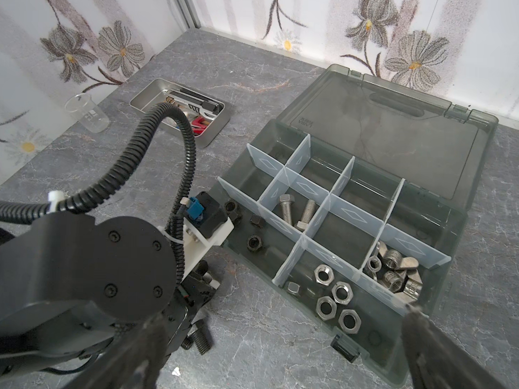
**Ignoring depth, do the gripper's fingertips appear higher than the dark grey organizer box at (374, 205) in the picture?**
no

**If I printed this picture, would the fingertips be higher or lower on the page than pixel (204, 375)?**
higher

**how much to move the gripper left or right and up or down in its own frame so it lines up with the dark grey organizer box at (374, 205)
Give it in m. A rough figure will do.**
0.13 meters to the right; 0.08 meters down

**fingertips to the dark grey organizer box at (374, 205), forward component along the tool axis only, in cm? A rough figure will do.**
24 centimeters

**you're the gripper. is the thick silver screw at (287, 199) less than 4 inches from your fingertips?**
no

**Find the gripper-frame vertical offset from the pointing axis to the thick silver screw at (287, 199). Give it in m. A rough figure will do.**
0.07 meters down

